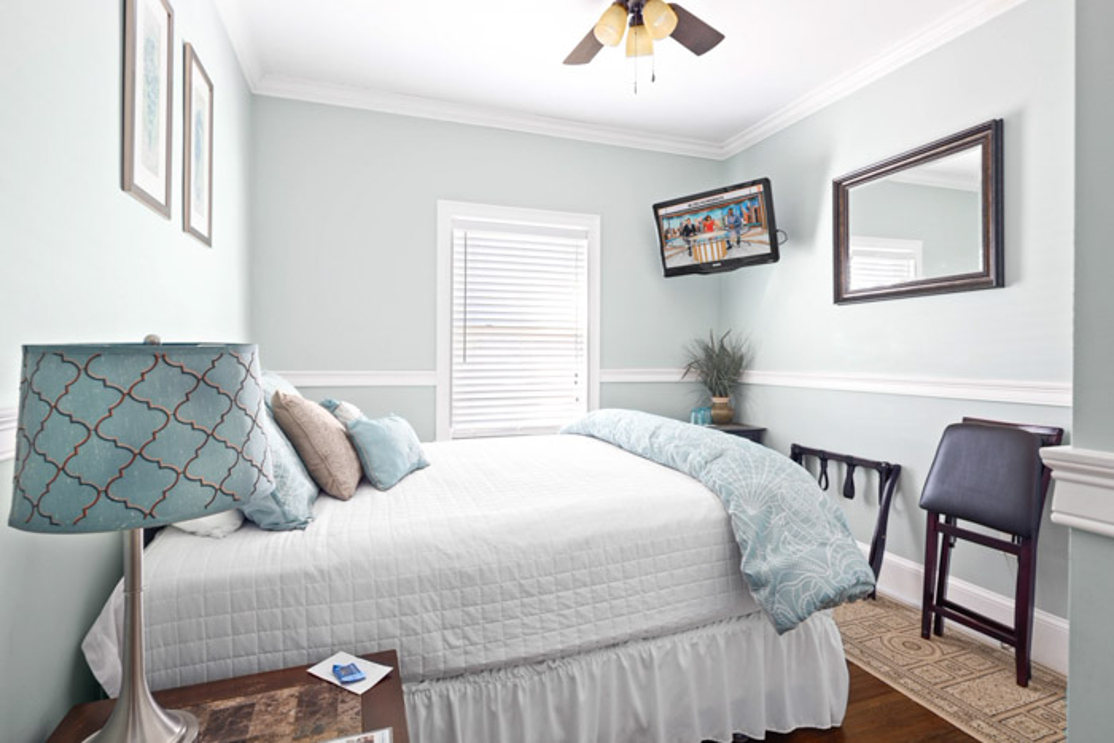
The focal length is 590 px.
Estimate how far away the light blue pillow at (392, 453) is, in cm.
205.1
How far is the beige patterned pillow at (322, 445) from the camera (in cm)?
184.2
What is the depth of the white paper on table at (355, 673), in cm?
124.1
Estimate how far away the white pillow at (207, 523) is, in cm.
150.4
